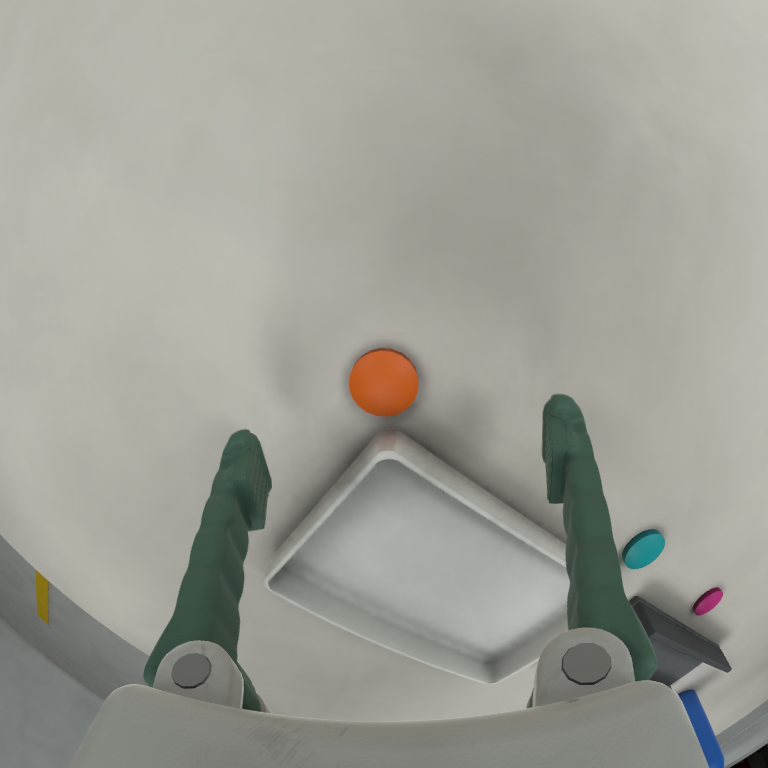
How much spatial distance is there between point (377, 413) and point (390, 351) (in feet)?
0.112

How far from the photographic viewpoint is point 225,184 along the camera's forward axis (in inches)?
7.05

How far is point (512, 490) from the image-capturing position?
8.99 inches

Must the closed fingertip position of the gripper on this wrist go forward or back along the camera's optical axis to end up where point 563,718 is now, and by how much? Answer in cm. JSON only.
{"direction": "back", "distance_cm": 13.7}

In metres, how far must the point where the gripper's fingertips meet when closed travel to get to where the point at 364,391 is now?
0.041

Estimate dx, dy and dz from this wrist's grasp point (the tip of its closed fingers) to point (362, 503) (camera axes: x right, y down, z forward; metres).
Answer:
(-0.021, 0.045, 0.059)

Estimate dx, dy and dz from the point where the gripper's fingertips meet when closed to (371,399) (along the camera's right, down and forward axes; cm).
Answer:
(-1.4, -1.9, 3.0)

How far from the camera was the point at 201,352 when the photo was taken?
0.211 meters

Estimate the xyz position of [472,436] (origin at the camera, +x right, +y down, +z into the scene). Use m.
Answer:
(0.049, 0.029, 0.218)

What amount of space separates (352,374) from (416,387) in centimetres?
3.3

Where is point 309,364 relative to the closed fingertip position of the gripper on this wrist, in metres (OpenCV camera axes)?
(-0.047, -0.038, 0.035)

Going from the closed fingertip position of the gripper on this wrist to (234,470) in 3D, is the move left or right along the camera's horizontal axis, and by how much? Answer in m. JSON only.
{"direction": "left", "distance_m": 0.066}

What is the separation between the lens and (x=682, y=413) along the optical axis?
20.5cm

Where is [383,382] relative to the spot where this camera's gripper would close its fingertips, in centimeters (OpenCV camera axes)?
(-0.8, -2.8, 2.5)

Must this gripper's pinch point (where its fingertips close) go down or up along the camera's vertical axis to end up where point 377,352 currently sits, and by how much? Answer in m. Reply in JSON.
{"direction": "up", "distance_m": 0.043}

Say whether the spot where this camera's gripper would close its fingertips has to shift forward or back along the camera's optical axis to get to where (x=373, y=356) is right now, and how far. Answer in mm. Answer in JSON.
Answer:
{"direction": "forward", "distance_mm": 24}

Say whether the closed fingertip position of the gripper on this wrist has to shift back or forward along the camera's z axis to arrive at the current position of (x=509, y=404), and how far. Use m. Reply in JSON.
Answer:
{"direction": "forward", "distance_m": 0.036}

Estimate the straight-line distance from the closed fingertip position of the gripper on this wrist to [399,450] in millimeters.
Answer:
21

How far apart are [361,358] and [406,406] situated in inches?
1.35

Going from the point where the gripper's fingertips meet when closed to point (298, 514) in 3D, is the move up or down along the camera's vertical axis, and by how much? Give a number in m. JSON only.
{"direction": "down", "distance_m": 0.057}
